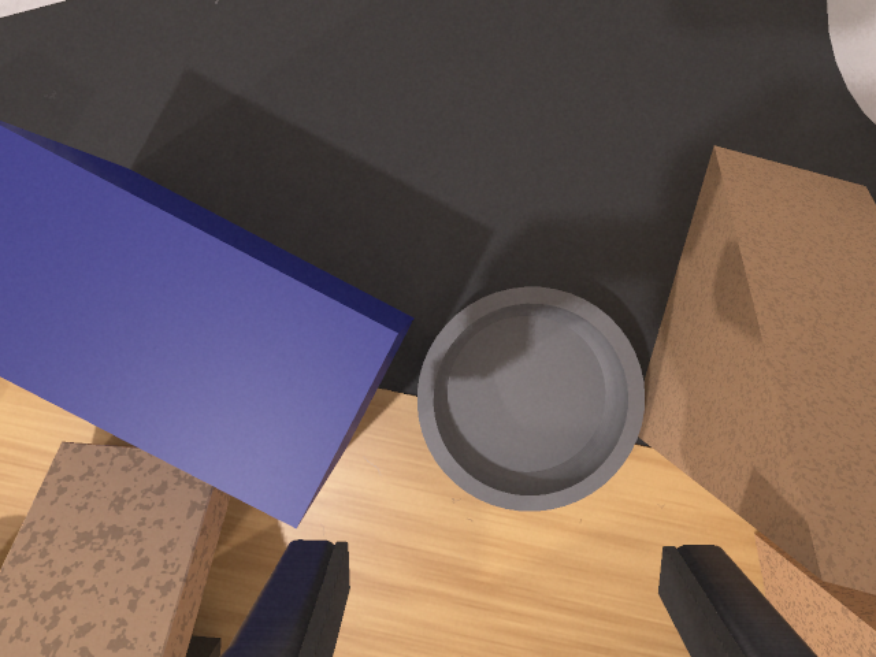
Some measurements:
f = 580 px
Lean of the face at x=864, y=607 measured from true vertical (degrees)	0
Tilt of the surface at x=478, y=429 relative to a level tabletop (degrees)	0
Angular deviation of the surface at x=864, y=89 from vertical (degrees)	0
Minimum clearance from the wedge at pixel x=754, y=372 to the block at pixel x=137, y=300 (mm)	73
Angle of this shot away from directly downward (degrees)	4
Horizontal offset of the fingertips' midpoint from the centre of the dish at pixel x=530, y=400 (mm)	23
